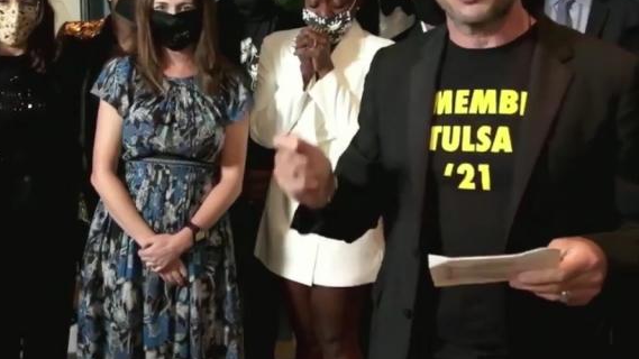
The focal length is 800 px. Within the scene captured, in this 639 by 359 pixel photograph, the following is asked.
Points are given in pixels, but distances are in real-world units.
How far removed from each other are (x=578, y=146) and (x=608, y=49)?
0.20 m

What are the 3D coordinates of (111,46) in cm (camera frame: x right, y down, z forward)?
(-71, -46, 270)

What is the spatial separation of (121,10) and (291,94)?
27.9 inches

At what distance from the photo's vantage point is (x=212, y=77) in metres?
2.37

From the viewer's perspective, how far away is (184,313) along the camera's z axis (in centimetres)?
239

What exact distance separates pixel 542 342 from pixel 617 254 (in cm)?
25

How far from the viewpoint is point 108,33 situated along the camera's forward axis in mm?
2758

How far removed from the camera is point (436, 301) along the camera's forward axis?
1.56 metres

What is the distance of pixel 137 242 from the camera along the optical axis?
2.35 metres

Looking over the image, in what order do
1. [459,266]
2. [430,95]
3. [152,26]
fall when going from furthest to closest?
1. [152,26]
2. [430,95]
3. [459,266]

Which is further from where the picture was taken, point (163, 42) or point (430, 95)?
point (163, 42)

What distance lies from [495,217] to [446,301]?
20 cm

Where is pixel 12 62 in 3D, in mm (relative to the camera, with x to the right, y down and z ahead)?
(-918, -351, 2358)

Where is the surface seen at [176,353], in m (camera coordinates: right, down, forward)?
(-0.42, 0.52, 2.40)

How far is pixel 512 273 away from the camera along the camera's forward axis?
4.28 feet

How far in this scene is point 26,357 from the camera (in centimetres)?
245

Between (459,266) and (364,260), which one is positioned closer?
(459,266)

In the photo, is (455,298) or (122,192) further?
(122,192)

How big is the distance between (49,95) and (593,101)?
1607mm

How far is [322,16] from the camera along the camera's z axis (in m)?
2.51

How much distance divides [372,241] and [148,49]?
893 mm

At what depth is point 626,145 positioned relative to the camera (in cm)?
144

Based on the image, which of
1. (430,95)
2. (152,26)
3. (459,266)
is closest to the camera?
(459,266)
